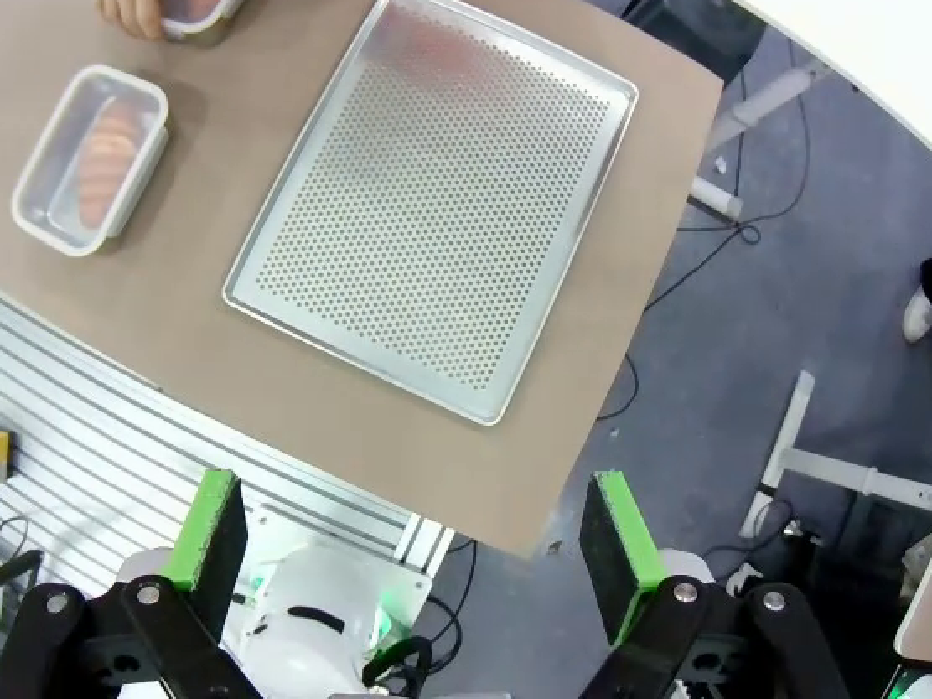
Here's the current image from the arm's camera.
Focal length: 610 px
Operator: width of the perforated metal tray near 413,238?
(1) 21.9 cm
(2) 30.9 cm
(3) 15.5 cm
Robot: 2
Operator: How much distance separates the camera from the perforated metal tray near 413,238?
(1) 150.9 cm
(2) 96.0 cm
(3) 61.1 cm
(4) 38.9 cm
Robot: 3
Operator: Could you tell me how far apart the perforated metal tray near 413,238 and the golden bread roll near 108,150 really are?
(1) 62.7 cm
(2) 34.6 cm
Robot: 2
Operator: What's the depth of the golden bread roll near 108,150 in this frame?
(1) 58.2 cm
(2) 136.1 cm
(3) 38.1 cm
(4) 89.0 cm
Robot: 1
